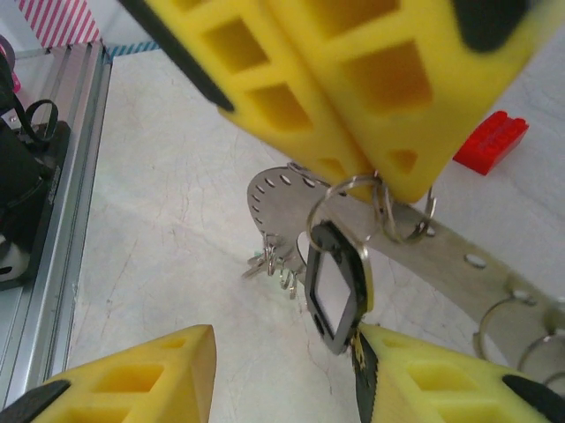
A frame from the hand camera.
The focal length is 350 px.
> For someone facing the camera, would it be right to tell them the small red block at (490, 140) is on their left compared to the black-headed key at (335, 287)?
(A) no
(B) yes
B
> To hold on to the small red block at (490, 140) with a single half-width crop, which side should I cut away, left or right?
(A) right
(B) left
B
